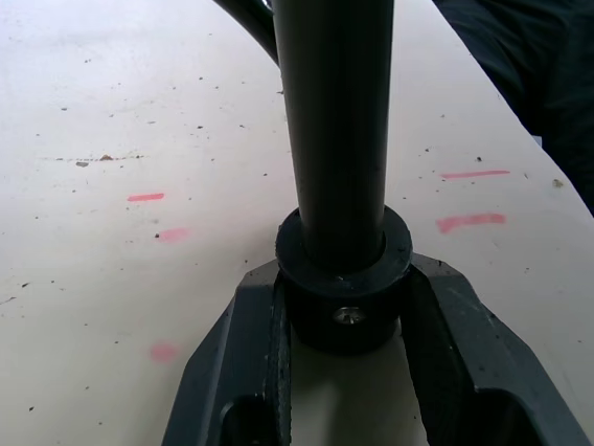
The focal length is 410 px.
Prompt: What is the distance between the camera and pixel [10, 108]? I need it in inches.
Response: 6.3

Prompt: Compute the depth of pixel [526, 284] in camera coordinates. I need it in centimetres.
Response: 10.9

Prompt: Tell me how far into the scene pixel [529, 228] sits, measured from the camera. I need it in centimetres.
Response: 12.2

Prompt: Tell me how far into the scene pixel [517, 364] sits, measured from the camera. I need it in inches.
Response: 2.4

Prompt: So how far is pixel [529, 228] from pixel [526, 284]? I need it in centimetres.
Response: 2.2

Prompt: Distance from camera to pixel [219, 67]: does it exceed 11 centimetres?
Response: Yes.

